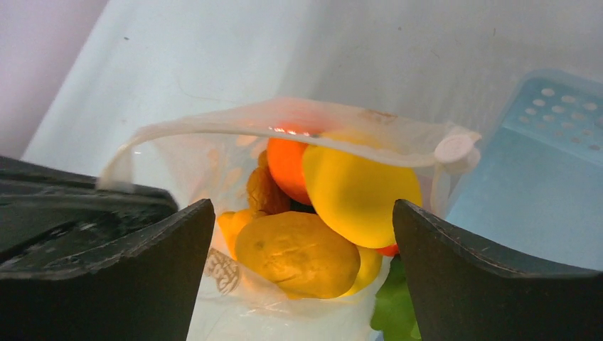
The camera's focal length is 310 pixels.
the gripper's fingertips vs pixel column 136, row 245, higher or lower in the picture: higher
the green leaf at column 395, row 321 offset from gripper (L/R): right 5.9 cm
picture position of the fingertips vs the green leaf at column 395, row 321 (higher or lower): higher
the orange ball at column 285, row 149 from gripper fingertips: 8.7 cm
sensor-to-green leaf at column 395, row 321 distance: 19.6 cm
